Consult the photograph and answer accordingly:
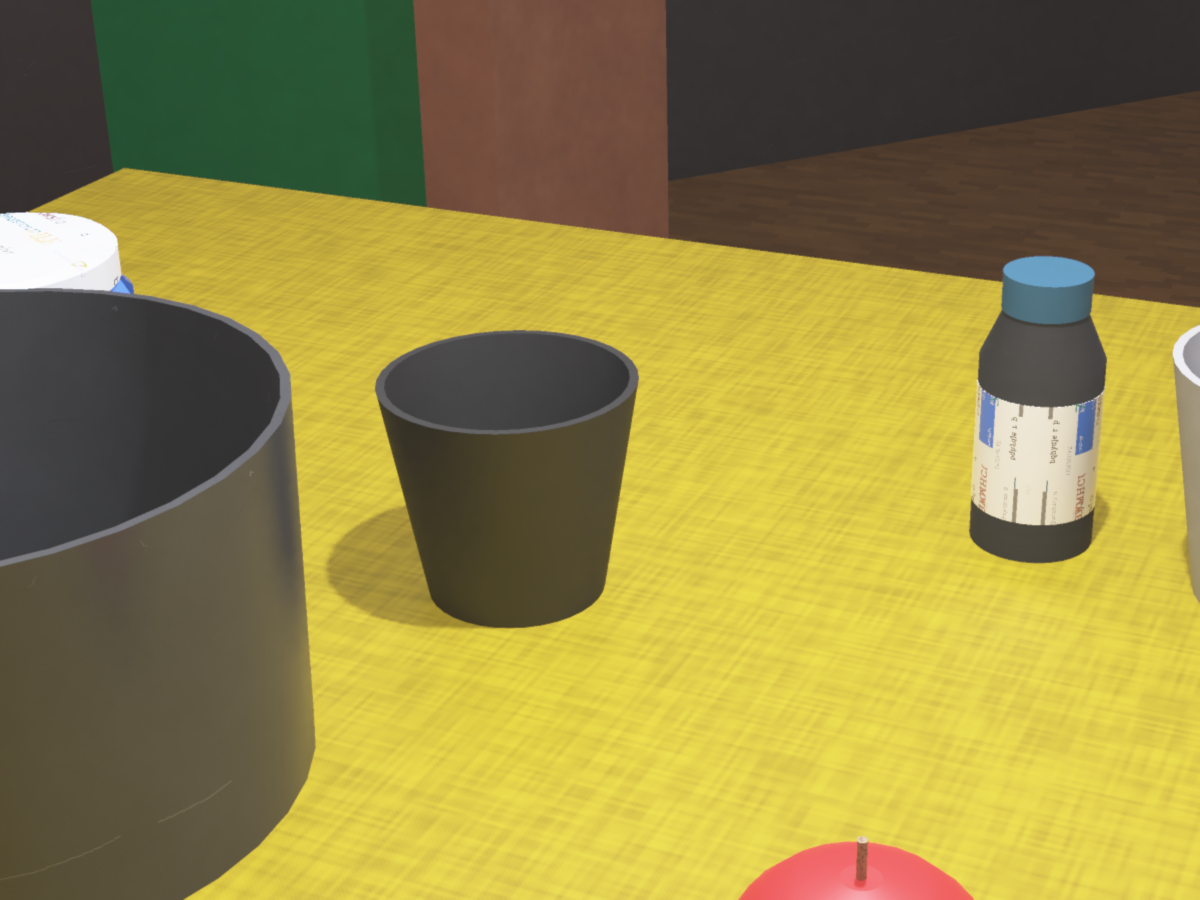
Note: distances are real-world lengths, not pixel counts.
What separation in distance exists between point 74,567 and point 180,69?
8.986 ft

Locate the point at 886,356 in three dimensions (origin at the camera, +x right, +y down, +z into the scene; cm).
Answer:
(12.3, -4.0, 88.1)

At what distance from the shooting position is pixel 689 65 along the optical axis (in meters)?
3.618

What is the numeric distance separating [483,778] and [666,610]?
112mm

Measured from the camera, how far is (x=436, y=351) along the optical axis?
2.303 ft

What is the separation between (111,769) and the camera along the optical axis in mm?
520

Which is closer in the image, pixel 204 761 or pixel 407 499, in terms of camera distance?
pixel 204 761

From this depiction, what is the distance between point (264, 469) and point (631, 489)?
249 millimetres

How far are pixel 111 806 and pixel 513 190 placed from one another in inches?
65.29

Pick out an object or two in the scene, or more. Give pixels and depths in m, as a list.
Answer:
- bottle (1038,416): 0.686 m

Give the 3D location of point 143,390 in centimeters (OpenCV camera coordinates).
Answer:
(-14.6, -1.9, 65.5)

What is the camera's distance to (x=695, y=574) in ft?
2.324

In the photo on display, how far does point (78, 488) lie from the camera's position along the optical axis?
67.8 cm

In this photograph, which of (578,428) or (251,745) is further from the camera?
(578,428)

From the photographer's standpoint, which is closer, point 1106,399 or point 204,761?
point 204,761

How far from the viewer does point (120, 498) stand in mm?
676

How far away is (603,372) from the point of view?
2.285ft

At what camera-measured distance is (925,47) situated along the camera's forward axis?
3816 mm
